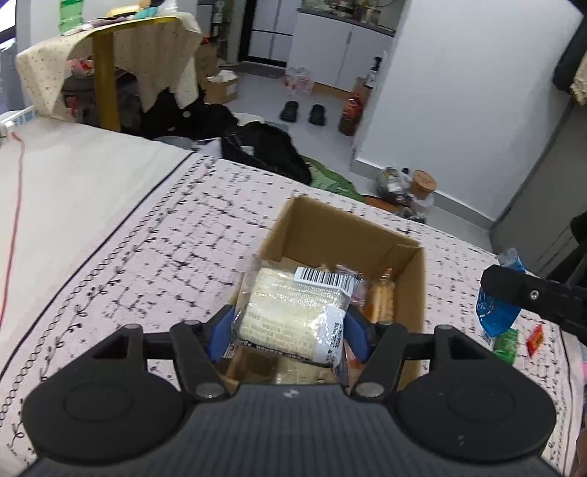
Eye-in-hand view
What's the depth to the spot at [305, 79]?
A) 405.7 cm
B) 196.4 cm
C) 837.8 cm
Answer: B) 196.4 cm
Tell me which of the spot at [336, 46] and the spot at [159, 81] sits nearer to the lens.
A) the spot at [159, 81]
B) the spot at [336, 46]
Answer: A) the spot at [159, 81]
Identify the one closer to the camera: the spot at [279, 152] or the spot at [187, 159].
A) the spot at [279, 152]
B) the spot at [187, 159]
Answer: B) the spot at [187, 159]
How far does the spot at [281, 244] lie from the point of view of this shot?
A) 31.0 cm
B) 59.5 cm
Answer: A) 31.0 cm
